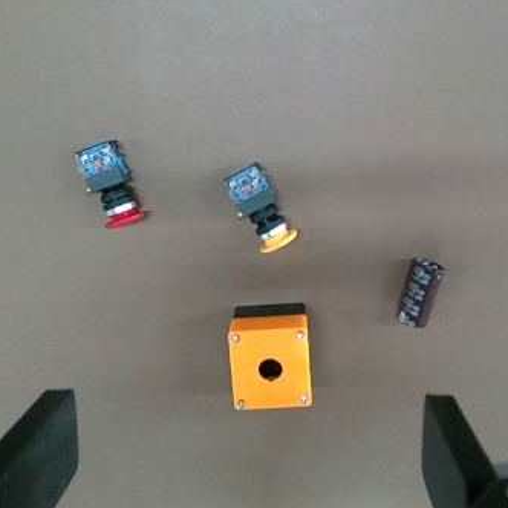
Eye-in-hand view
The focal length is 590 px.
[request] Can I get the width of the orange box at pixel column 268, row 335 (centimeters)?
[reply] 7.1 centimetres
